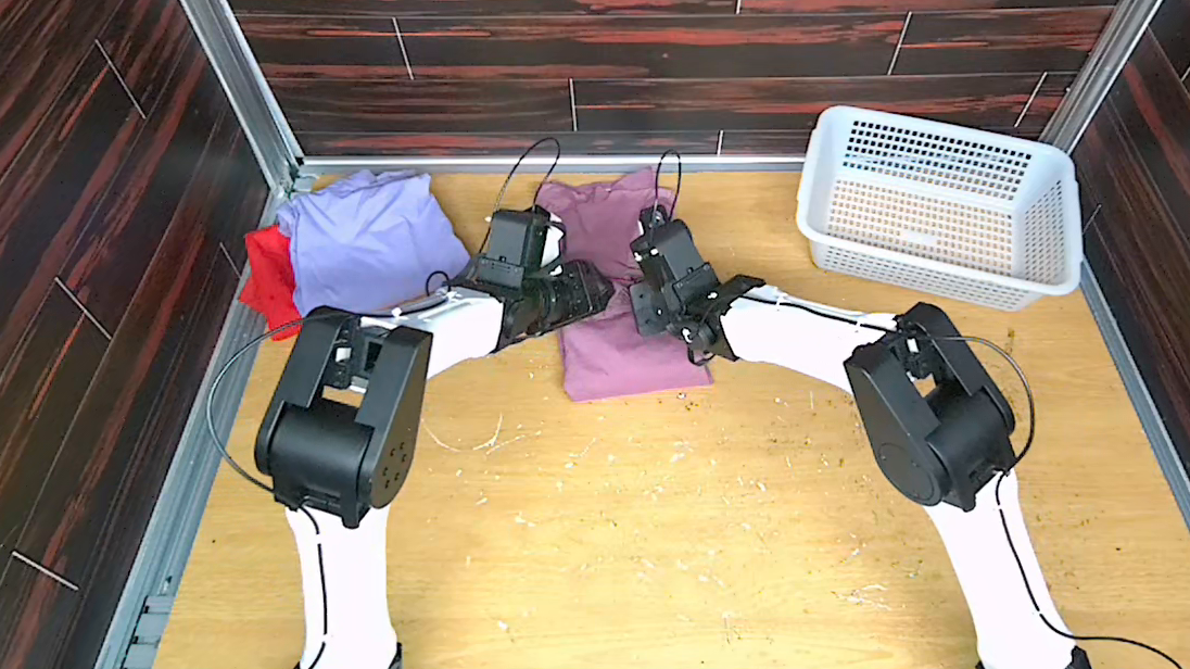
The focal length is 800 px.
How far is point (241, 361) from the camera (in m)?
1.043
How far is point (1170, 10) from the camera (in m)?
1.006
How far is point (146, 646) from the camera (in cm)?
82.5
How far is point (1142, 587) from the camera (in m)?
0.842
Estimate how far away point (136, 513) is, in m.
0.905
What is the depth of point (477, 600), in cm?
84.1
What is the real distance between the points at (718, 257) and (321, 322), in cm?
64.1
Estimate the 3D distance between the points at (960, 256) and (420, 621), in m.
0.825
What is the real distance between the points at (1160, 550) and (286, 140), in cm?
126.1
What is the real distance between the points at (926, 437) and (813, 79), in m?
0.669
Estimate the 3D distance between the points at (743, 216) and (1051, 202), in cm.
41.6
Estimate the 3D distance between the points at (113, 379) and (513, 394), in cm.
43.6
